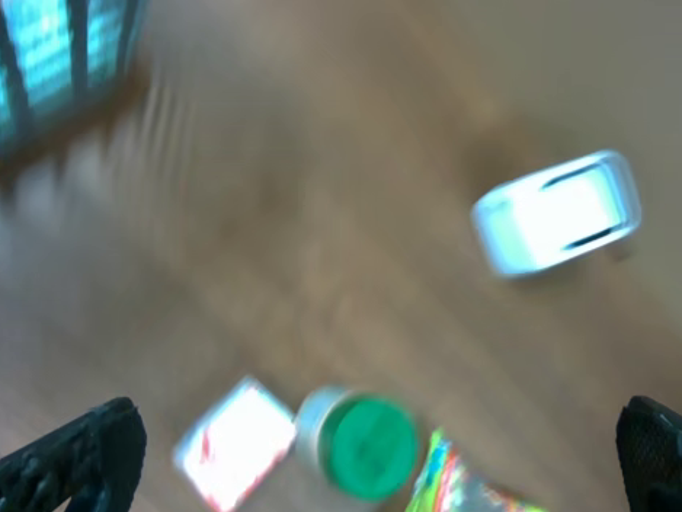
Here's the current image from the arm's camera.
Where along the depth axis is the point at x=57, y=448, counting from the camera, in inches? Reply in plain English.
In this image, the depth of the point at x=57, y=448 is roughly 3.0 in.

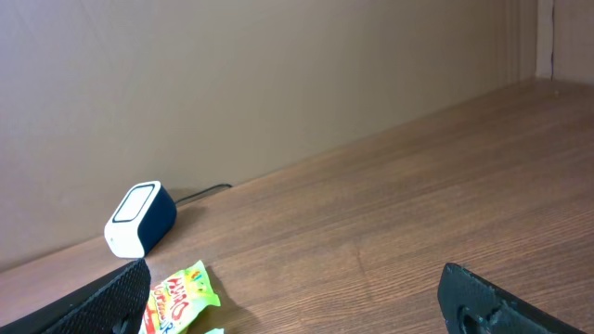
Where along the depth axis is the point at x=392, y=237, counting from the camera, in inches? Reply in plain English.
In this image, the depth of the point at x=392, y=237 is roughly 14.1 in.

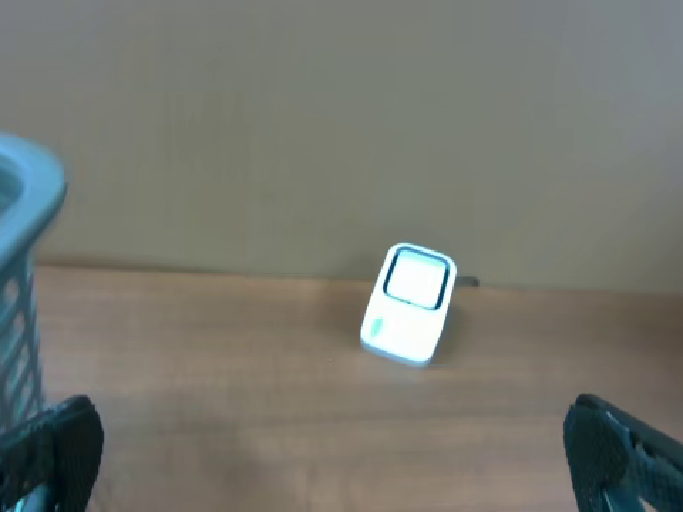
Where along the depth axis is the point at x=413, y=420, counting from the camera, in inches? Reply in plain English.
In this image, the depth of the point at x=413, y=420 is roughly 19.0 in.

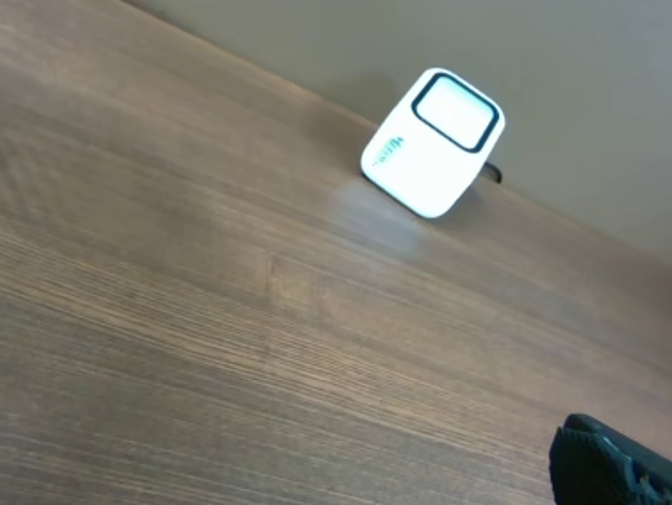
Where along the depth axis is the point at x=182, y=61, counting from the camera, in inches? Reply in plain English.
In this image, the depth of the point at x=182, y=61 is roughly 19.7 in.

